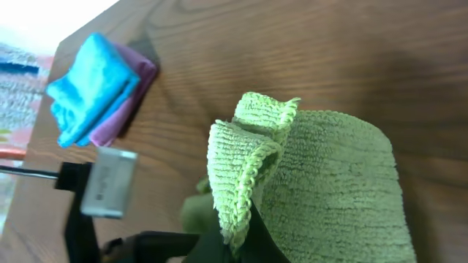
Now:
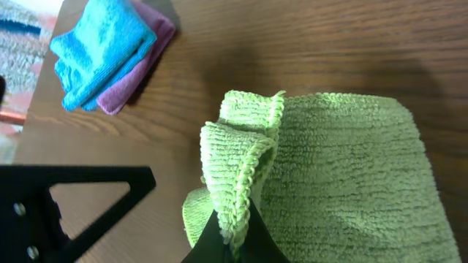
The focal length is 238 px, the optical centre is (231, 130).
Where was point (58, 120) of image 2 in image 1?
[56, 154]
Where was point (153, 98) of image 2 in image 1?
[140, 131]
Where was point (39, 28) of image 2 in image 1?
[37, 68]
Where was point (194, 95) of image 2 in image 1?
[174, 127]
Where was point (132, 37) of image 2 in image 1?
[118, 80]
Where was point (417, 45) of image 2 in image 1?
[338, 81]
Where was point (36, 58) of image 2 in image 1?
[35, 95]
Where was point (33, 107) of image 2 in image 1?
[32, 143]
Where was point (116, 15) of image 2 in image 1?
[103, 62]
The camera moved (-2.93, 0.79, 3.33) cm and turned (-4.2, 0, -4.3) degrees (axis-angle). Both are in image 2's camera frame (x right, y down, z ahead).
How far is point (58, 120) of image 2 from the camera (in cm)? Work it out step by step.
In image 1: (56, 154)
Lens distortion: small
Corrected for the turn = (56, 154) rotated by (4.2, 0, 4.3) degrees = (56, 123)
Shift in y = 123 - 120 = 3 px, too small to triangulate
Depth ~ 48.5 cm
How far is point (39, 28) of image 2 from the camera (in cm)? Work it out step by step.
In image 1: (37, 68)
Lens distortion: small
Corrected for the turn = (37, 68) rotated by (4.2, 0, 4.3) degrees = (38, 34)
Shift in y = 34 - 28 = 6 px, too small to triangulate
Depth ~ 82.4 cm
